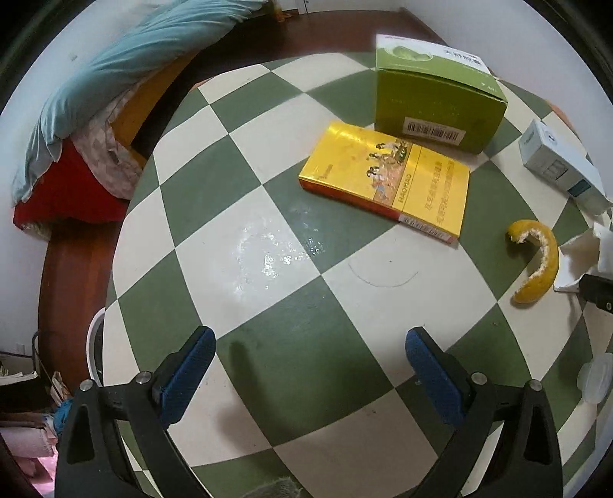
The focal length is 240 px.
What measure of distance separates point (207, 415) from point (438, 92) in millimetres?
244

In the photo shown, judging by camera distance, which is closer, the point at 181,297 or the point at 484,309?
the point at 484,309

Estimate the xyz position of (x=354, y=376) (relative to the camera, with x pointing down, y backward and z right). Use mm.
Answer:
(61, -111, 24)

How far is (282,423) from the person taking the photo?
0.109 metres

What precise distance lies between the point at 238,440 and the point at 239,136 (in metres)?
0.225

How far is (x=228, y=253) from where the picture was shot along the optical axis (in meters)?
0.143

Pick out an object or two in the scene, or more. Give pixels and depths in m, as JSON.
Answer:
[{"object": "green box", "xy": [436, 96], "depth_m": 0.098}, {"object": "round table", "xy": [299, 353], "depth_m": 0.120}, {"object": "flat yellow box", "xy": [386, 180], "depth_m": 0.124}]

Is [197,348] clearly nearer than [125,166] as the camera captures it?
Yes

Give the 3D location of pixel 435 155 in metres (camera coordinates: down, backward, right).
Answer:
(-0.067, -0.123, 0.081)

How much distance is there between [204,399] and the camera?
0.392 feet

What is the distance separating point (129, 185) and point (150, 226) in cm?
48.8

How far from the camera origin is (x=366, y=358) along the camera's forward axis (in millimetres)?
113

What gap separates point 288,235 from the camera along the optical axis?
0.139 meters

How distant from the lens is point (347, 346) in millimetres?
116

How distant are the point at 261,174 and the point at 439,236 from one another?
0.123 m

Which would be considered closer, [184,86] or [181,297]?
[181,297]

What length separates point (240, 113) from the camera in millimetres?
182

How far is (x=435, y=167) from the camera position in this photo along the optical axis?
0.121 metres
